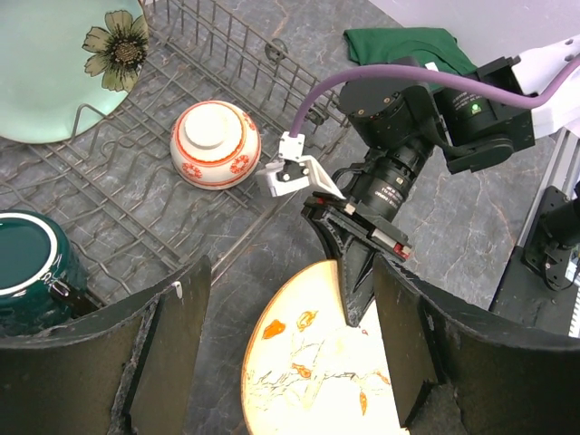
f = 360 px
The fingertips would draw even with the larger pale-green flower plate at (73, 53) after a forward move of 29.1 centimetres.
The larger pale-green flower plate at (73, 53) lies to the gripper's left.
